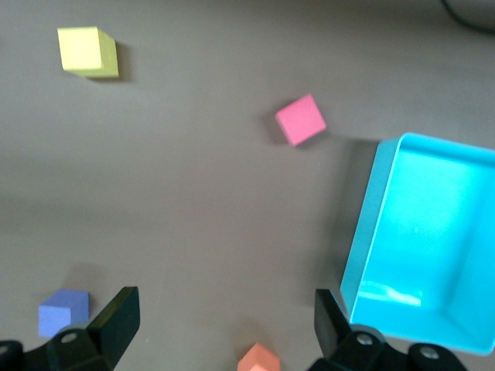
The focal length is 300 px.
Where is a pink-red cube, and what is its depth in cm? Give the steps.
Pixel: (302, 121)
Opposite edges: (282, 130), (319, 110)
Apparent size = sqrt((319 - 282)**2 + (130 - 110)**2) = 42 px
Real size ~ 6.6 cm
Distance from the camera = focal length * real size / apparent size = 300 * 6.6 / 42 = 47.1 cm
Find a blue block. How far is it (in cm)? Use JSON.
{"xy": [66, 308], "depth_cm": 54.1}
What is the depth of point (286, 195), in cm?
55.7
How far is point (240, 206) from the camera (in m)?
0.563
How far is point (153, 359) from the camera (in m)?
0.618
